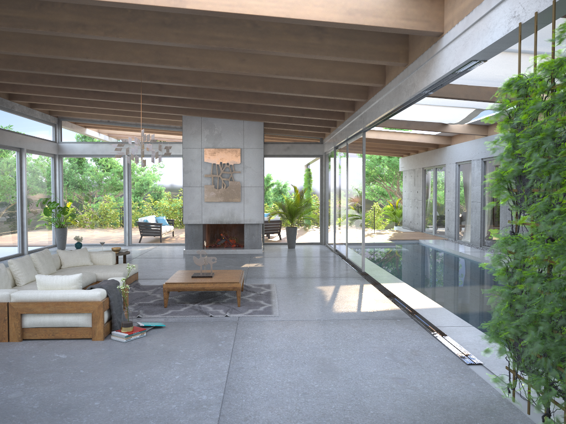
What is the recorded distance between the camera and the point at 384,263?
36.7ft

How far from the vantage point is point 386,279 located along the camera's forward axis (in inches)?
348

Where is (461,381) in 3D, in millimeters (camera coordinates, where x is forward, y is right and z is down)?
(4052, 1474, 1405)

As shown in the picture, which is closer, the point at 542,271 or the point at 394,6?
the point at 542,271

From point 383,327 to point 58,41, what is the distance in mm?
5889

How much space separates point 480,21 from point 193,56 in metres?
4.21

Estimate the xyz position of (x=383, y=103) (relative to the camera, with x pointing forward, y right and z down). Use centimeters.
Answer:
(734, 150, -163)

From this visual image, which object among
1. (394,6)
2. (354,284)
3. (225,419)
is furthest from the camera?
(354,284)

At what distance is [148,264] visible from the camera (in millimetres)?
10658

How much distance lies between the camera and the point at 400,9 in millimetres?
4790

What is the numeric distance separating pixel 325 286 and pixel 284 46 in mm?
3984

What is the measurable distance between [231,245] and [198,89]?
15.9 feet

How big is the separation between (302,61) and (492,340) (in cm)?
486

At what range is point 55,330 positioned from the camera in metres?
5.20

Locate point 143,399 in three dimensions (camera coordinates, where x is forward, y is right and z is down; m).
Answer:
(3.72, -1.06, 1.42)

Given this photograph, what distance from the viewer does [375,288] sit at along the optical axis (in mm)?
7984

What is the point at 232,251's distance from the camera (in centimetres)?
1249

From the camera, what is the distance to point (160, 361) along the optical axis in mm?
4557

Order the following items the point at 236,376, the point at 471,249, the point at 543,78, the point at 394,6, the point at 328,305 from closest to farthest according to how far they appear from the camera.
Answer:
the point at 543,78 < the point at 236,376 < the point at 394,6 < the point at 328,305 < the point at 471,249

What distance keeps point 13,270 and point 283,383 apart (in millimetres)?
4501

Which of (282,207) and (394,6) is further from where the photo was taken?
(282,207)

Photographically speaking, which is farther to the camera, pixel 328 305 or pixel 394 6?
pixel 328 305

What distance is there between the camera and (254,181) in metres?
12.4
